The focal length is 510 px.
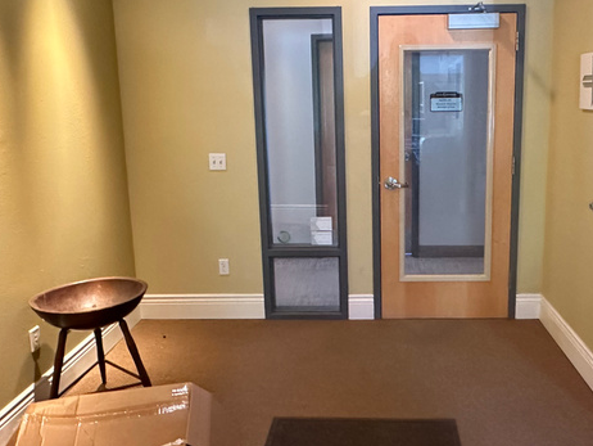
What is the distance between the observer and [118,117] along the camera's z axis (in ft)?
11.5

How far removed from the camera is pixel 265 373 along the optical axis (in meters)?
3.03

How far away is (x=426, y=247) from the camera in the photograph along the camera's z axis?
11.6 ft

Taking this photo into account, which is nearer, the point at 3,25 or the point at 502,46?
the point at 3,25

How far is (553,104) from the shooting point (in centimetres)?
304

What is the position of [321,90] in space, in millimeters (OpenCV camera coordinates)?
(204, -931, 3504)

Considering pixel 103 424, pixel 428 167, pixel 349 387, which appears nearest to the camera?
pixel 103 424

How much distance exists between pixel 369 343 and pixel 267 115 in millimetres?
1693

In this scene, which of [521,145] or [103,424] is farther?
[521,145]

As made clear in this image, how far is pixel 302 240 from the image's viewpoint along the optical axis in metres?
3.69

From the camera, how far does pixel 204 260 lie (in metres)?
3.72

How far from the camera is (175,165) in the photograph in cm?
358

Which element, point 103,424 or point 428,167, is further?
point 428,167

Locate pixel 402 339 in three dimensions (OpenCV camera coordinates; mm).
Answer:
(712, 738, 3295)

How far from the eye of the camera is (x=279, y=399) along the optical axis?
9.09 ft

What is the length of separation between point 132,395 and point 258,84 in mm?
1970

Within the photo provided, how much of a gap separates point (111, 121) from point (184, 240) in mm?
920

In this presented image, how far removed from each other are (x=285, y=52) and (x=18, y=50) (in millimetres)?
1608

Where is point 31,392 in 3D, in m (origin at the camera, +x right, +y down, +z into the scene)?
(-1.25, 0.80, 2.75)

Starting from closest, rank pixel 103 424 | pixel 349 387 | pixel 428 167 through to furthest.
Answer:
pixel 103 424
pixel 349 387
pixel 428 167

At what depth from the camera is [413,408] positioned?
2587 mm

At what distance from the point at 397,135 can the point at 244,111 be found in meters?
1.02

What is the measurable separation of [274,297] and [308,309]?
261mm
